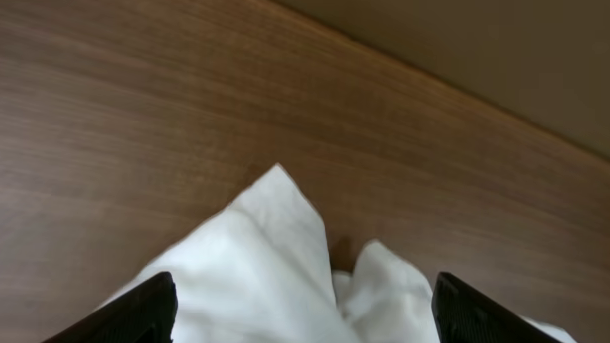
the bare desk at (138, 124) camera depth ... 21 centimeters
sensor-to-point at (408, 279) distance ... 24 centimeters
distance from camera to the point at (320, 85) ... 27 centimeters
depth of the point at (437, 128) ... 31 centimeters
